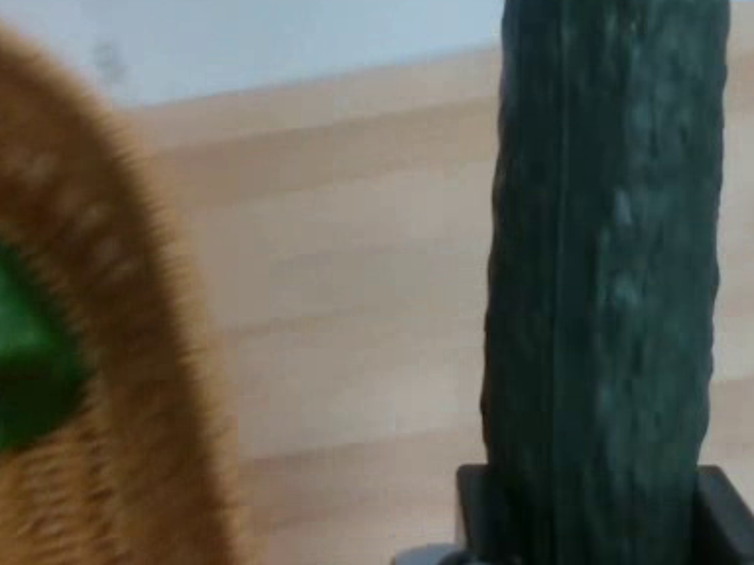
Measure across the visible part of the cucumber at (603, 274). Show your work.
Real size ≈ 3.1 cm
Endpoints: (488, 269), (717, 280)
Size in pixels = √((717 − 488)² + (280 − 269)²) = 229 px
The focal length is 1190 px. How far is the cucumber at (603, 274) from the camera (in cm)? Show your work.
Distance = focal length × real size ÷ size in pixels = 1190 × 3.1 ÷ 229 = 16.1 cm
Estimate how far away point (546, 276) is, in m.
0.16
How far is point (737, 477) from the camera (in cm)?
39.0
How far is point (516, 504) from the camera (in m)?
0.16
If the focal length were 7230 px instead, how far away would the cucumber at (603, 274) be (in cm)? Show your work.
Distance = focal length × real size ÷ size in pixels = 7230 × 3.1 ÷ 229 = 97.9 cm
